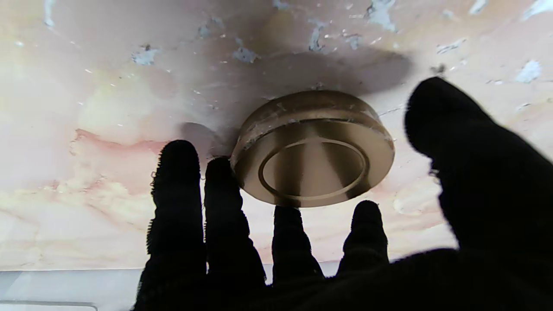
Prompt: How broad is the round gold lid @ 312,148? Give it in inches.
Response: Looks like 2.8 inches.

